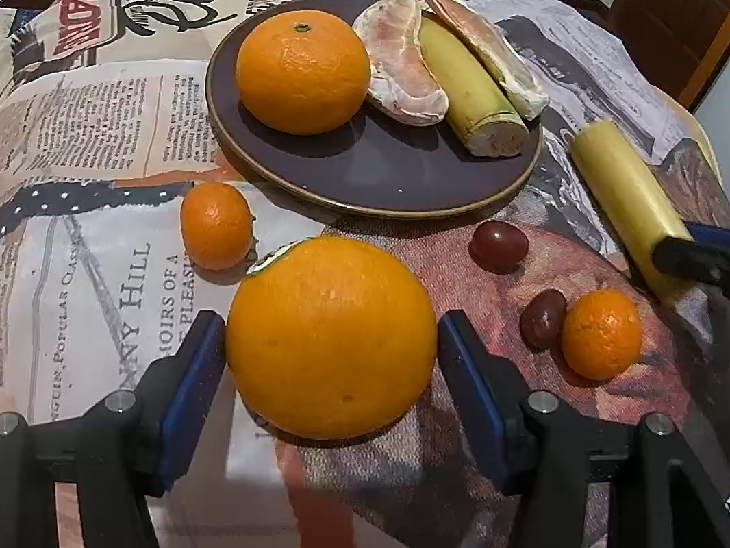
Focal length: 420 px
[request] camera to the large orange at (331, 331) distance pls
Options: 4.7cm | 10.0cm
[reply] 10.0cm
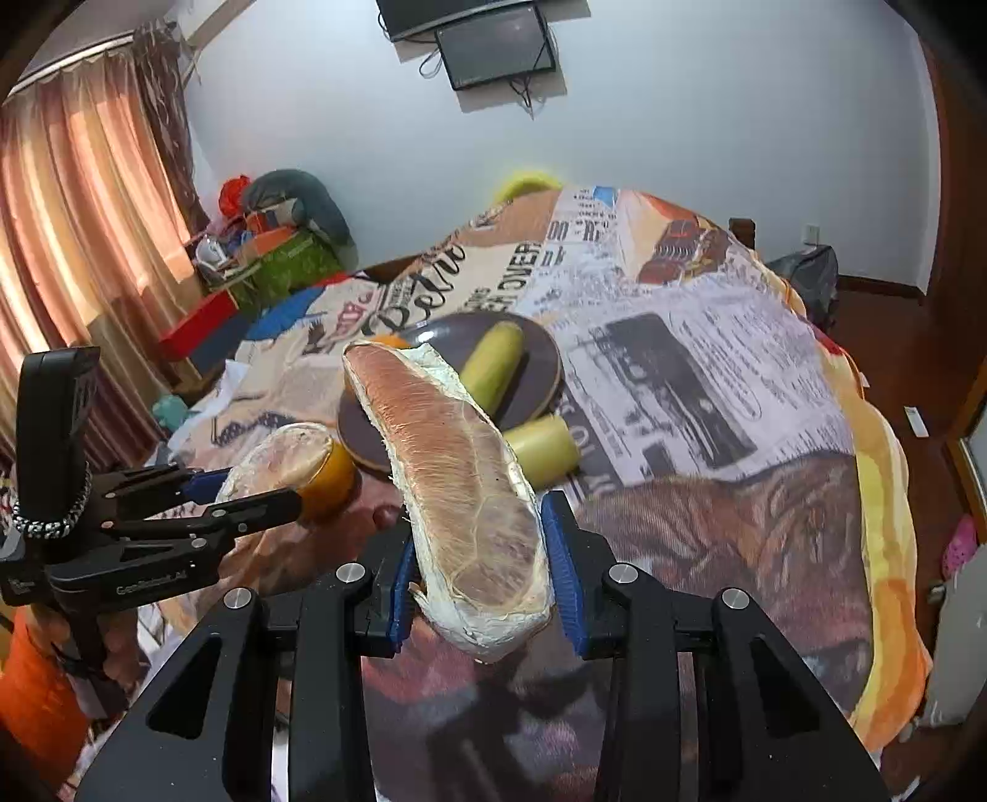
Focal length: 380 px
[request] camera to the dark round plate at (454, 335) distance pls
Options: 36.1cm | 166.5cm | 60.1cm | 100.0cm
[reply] 36.1cm
